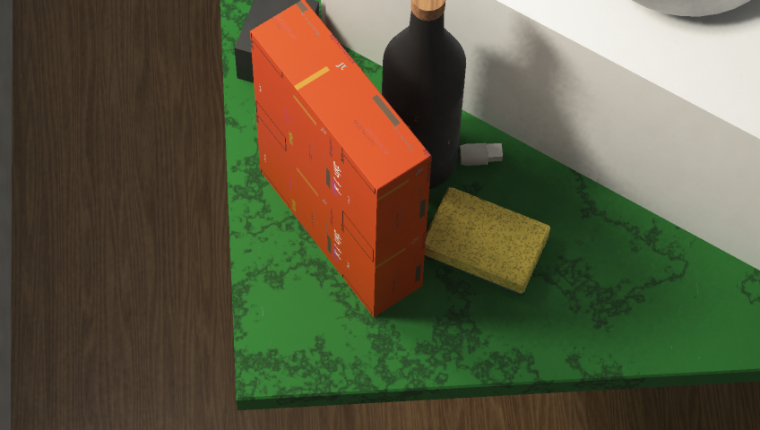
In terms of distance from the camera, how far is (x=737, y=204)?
2142 millimetres

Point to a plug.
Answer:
(480,153)

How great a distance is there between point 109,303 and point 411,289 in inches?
35.27

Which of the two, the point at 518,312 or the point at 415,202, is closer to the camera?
the point at 415,202

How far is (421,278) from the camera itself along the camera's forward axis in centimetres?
219.1

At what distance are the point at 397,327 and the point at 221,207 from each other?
0.917 metres

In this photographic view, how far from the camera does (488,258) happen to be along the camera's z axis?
2.193m

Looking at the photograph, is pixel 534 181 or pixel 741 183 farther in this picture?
pixel 534 181

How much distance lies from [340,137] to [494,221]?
286mm

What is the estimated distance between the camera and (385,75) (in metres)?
2.098

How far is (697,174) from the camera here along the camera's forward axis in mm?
2137

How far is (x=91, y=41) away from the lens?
3180mm

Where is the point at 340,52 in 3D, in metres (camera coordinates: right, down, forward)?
(-0.035, -0.141, 2.009)

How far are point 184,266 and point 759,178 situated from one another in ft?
3.704

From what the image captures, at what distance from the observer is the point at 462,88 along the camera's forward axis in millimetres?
2124

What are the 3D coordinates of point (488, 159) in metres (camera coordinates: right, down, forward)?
(0.106, -0.055, 2.256)

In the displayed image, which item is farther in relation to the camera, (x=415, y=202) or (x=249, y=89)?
(x=249, y=89)

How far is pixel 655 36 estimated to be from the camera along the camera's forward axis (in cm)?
206.9

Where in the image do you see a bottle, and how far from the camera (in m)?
(427, 84), 2.077 m
